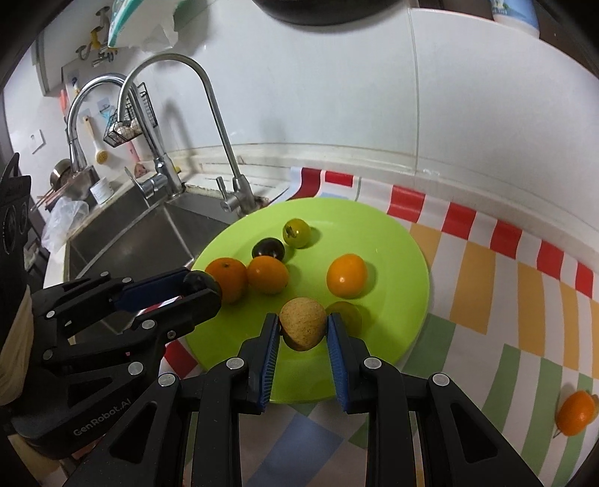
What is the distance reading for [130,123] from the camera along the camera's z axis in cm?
44.7

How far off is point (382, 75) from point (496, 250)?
0.231m

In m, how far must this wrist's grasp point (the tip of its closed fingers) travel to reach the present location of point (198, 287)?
0.069

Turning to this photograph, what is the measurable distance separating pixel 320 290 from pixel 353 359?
0.372ft

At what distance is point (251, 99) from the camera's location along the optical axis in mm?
301

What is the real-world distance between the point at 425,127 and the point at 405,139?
30mm

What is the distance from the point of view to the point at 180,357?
170 mm

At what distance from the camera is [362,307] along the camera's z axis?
174 mm

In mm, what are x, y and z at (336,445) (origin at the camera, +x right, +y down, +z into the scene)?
(21, 118, 109)

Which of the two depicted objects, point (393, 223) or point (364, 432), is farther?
point (393, 223)

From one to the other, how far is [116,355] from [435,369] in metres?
0.189

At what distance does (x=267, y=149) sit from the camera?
35.8cm

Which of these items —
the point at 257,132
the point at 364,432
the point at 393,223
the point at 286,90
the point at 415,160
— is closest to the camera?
the point at 364,432

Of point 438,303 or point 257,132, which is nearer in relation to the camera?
point 438,303

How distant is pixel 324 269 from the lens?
0.692 feet

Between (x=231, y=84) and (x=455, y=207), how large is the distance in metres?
0.384

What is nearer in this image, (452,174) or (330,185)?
(452,174)

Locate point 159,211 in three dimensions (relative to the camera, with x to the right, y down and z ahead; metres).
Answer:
(-0.330, -0.107, 0.450)

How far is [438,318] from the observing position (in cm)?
15.8

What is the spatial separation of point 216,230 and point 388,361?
11.68 inches

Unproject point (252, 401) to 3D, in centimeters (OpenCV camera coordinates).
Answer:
(-1.7, 4.8, 6.5)

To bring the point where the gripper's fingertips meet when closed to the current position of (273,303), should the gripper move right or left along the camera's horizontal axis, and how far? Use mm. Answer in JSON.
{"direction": "left", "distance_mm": 26}

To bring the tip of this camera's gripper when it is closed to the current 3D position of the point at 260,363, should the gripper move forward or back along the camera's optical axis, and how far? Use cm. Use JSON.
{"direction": "back", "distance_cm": 4.9}

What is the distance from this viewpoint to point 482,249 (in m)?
0.195

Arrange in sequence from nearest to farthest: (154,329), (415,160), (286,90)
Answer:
(154,329) < (415,160) < (286,90)

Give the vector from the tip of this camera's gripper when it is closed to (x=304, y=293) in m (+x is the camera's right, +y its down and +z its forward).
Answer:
(0.000, -0.006, 0.067)

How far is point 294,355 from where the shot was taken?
0.504 ft
